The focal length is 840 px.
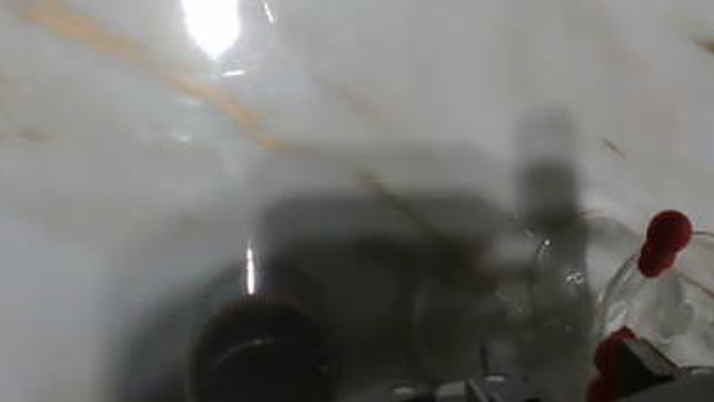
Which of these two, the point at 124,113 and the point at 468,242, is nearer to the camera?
the point at 124,113

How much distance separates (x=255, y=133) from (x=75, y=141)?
0.072 meters

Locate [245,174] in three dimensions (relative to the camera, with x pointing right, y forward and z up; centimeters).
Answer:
(-4.8, 36.9, 1.1)

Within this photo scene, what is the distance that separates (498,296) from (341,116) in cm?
11.1

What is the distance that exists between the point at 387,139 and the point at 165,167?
0.095 metres

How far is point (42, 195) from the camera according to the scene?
1.180 ft

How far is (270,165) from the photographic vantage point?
1.213ft

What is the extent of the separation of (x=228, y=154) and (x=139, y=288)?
68 mm

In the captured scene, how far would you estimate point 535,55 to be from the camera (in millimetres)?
378

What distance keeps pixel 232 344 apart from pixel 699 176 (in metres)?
0.242

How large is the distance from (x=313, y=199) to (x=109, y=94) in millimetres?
94

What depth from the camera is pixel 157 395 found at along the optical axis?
0.376m

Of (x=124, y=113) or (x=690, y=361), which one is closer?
(x=124, y=113)

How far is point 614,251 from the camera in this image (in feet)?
1.295

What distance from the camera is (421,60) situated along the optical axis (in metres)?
0.372

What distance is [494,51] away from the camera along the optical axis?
14.79 inches

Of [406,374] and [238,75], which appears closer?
[238,75]

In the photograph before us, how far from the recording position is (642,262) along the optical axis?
287mm

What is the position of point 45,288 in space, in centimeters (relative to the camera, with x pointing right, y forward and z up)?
(-12.8, 36.5, -3.6)

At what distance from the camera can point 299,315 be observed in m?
0.301

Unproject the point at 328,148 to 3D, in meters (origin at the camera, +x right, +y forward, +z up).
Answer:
(-0.013, 0.372, 0.023)
